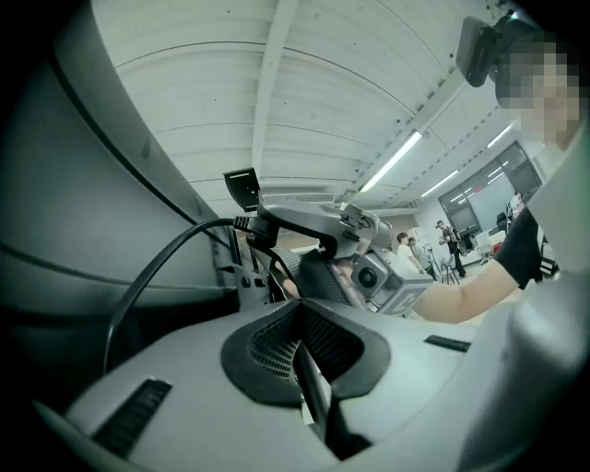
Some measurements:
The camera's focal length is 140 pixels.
Nearer to camera: the spot at (345, 251), or the spot at (240, 176)?
spot at (345, 251)
The spot at (231, 231) — depth? Report lengths in m. Leave out the unit.
0.324
I'd like the distance from the camera to the spot at (398, 296). Report lengths in m. Leave out the unit.
0.097
What's the as-the-crow-flies distance from the spot at (360, 324) to the spot at (231, 231)? Report lengths in m. Leave out the unit.
0.331
Does the spot at (360, 324) sit beyond the 0.09 m mark from the camera?
no
Taking 0.9 m as the threshold, is the spot at (243, 166) beyond it from the camera?
yes
What's the straight distance from the spot at (243, 166) over to the spot at (345, 251)? Report lengths in m. Leave out the unit.
1.871
